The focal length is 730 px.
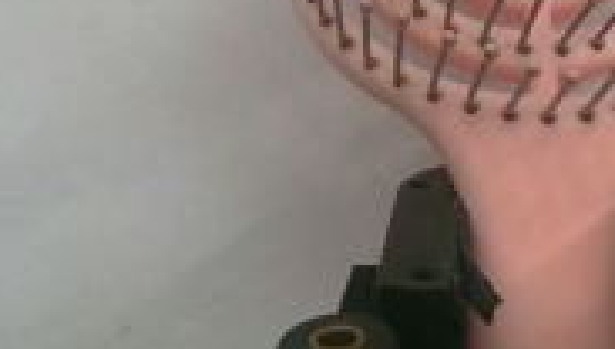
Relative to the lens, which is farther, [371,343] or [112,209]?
[112,209]

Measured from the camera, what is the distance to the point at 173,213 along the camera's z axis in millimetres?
145

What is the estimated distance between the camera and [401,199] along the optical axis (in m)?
0.096

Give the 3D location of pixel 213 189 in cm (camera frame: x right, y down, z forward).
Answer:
(-1.7, 0.3, 14.6)

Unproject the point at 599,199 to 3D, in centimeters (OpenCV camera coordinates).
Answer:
(3.7, 0.3, 8.8)

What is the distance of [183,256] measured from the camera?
14.1 cm

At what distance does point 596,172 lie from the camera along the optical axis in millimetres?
89

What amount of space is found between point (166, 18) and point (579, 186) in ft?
0.344

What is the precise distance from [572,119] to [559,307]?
0.025 m

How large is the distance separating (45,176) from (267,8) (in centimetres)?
5.6

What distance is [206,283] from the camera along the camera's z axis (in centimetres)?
13.8

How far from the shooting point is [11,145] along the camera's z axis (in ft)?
0.511

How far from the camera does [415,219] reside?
90 millimetres

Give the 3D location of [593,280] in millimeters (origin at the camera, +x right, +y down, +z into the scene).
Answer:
(35, 13, 86)

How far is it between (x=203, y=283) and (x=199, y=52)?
0.166 feet

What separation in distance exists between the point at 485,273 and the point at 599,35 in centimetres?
3.3

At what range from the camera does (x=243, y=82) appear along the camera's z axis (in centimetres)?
15.6

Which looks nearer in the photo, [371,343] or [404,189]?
[371,343]

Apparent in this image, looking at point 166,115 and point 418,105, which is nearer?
point 418,105

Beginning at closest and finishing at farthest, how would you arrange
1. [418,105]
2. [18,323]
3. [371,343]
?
[371,343] < [418,105] < [18,323]

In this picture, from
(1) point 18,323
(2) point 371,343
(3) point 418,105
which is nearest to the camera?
(2) point 371,343

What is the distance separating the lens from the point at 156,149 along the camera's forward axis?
0.152 m

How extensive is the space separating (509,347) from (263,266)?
6.1 cm
